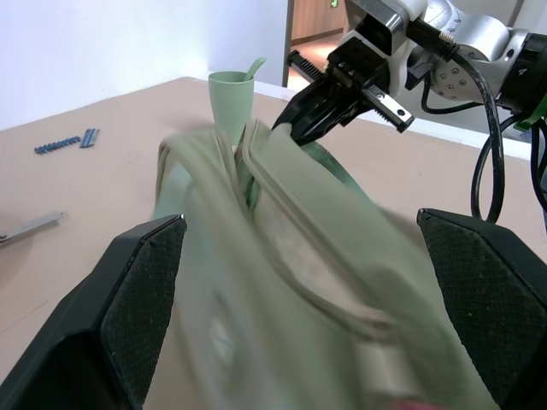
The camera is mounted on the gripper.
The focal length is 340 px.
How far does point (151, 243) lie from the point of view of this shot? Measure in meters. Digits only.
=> 0.080
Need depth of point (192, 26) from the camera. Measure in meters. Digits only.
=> 0.844
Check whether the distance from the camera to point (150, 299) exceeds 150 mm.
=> no
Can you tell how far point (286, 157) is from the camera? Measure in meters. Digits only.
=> 0.197
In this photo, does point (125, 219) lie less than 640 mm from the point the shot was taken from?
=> yes
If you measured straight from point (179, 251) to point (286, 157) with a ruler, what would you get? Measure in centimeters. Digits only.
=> 11.4
